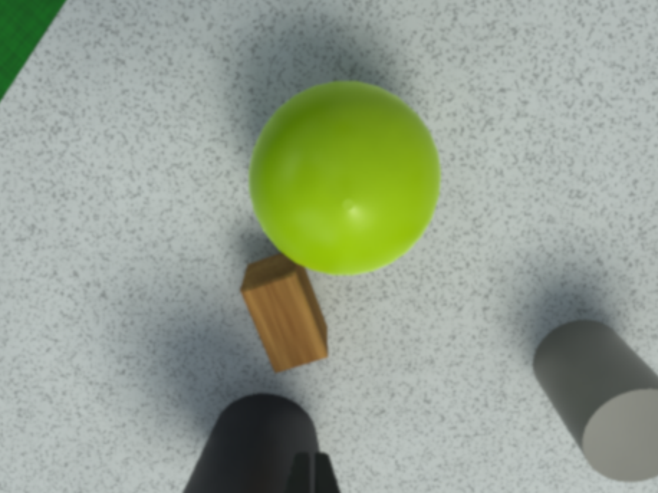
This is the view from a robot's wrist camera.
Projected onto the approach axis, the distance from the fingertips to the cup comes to 0.081 m.
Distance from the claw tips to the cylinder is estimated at 0.146 m.
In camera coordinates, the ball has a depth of 0.193 m.
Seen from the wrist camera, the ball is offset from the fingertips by 0.010 m to the right.
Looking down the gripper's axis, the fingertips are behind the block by 0.118 m.
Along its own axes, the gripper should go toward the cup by 0.024 m to the left and 0.068 m down.
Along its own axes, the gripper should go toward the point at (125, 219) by 0.077 m to the left and 0.007 m up.
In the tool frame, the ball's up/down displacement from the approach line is 0.039 m up.
